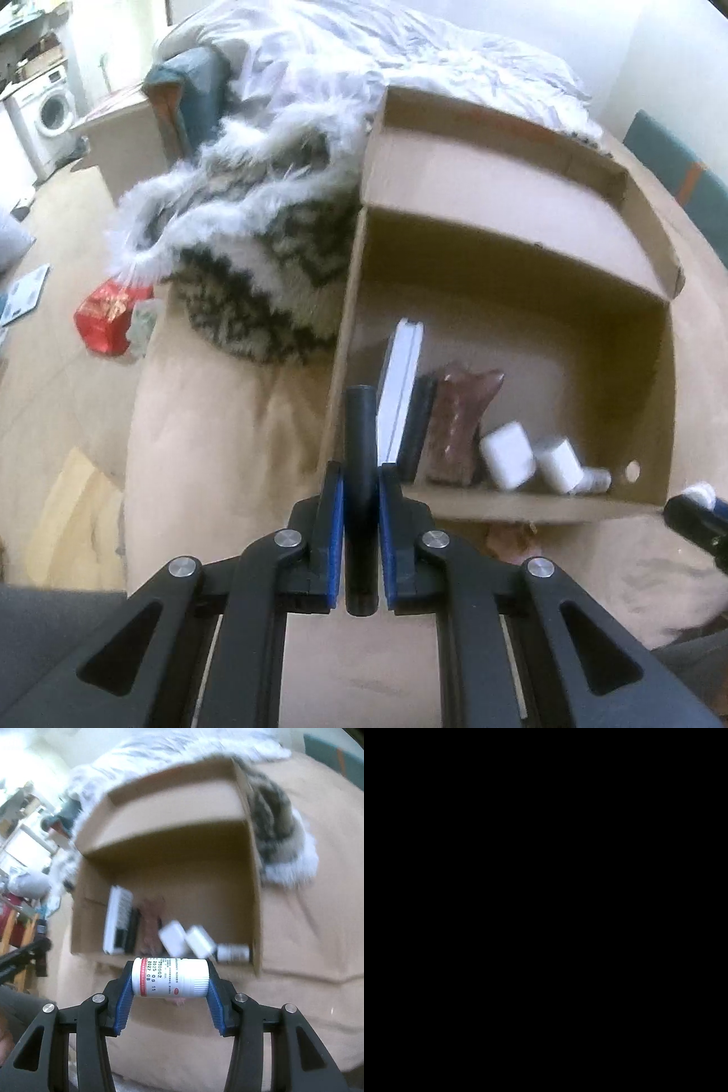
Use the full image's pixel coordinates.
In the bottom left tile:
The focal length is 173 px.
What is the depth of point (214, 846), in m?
0.23
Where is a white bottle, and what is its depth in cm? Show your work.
Position in the image: (170, 976)
Edges: (170, 998), (171, 957)
Apparent span = √((171 - 170)² + (998 - 957)²) = 41 px
True span ≈ 2.5 cm
Depth = focal length × true span / apparent span = 173 × 2.5 / 41 = 10.5 cm
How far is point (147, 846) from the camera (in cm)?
24.4
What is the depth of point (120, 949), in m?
0.28
